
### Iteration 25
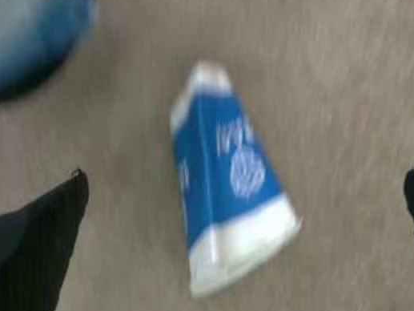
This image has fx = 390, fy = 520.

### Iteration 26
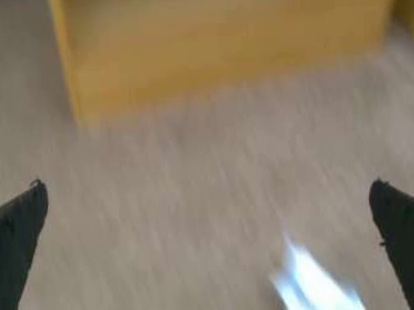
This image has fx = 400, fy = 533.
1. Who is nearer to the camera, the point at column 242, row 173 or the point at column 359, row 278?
The point at column 359, row 278
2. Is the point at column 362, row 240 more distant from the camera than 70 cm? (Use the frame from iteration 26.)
No
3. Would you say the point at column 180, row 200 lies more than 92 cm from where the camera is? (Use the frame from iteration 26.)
No
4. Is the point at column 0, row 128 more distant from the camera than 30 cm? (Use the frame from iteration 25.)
Yes
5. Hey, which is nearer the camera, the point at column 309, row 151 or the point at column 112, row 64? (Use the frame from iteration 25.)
The point at column 309, row 151
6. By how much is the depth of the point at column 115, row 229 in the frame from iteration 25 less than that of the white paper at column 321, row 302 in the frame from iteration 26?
11.3 cm
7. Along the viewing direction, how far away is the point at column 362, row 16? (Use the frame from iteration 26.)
Approx. 70.0 cm
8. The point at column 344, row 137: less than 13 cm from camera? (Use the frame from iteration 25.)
No
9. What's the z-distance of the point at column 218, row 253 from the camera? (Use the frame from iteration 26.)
Approx. 47.3 cm
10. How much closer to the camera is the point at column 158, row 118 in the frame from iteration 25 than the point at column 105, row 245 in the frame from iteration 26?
12.8 cm
